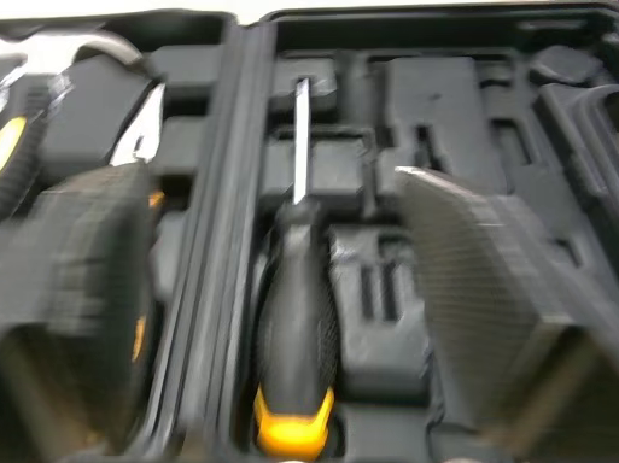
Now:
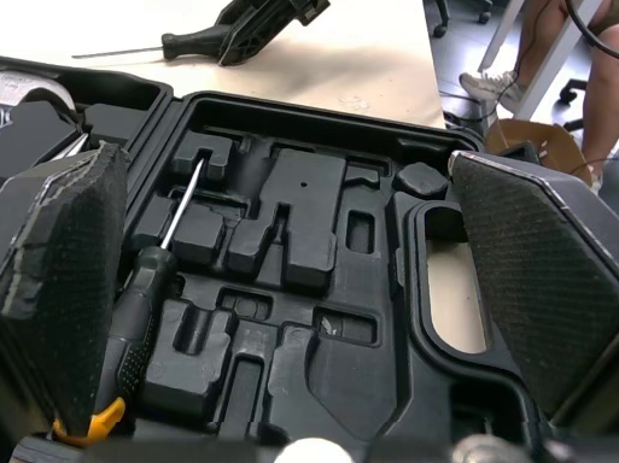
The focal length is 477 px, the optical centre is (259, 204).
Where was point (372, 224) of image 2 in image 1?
[519, 130]
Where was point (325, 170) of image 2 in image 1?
[452, 76]
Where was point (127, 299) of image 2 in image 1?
[288, 269]
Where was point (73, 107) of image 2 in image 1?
[137, 56]
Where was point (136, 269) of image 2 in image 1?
[284, 230]
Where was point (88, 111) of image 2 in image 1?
[155, 57]
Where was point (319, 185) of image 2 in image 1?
[453, 94]
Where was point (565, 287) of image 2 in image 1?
on the gripper
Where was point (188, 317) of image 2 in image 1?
[365, 278]
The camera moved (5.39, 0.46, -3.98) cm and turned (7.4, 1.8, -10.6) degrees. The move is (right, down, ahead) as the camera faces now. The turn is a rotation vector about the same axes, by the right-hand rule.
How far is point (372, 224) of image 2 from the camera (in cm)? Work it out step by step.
In image 1: (519, 130)
Lens distortion: small
Corrected for the turn = (519, 130) rotated by (-7.4, -1.8, 10.6) degrees = (502, 239)
Shift in x = 502 - 372 = 130 px
Pixels from centre = 502 - 259 = 243 px
Depth = (focal length * move right - pixels from centre * move ahead) / shift = (477 * 5.39 - 243 * (-3.98)) / 130 = (2571.03 - (-967.14)) / 130 = 3538.17 / 130 = 27.2 cm
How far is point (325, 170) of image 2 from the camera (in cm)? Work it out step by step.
In image 1: (452, 76)
Lens distortion: small
Corrected for the turn = (452, 76) rotated by (-7.4, -1.8, 10.6) degrees = (445, 176)
Shift in x = 445 - 325 = 120 px
Pixels from centre = 445 - 259 = 186 px
Depth = (focal length * move right - pixels from centre * move ahead) / shift = (477 * 5.39 - 186 * (-3.98)) / 120 = (2571.03 - (-740.28)) / 120 = 3311.31 / 120 = 27.6 cm
